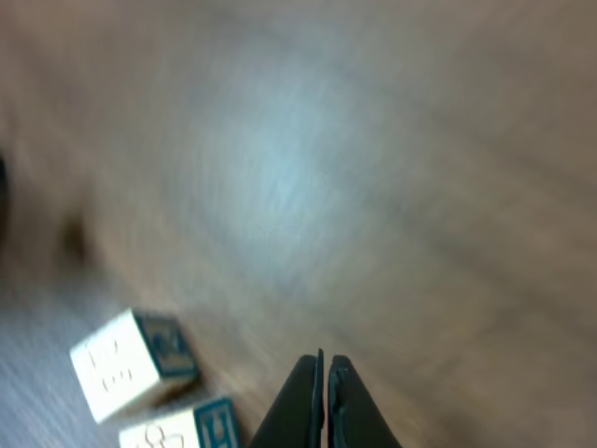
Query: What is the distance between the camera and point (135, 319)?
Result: 168 millimeters.
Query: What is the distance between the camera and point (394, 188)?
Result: 180 millimeters.
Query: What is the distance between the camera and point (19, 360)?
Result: 214 millimeters.
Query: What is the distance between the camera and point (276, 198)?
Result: 195 millimeters.
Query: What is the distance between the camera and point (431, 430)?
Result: 155 millimeters.
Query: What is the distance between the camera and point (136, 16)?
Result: 248 millimeters.
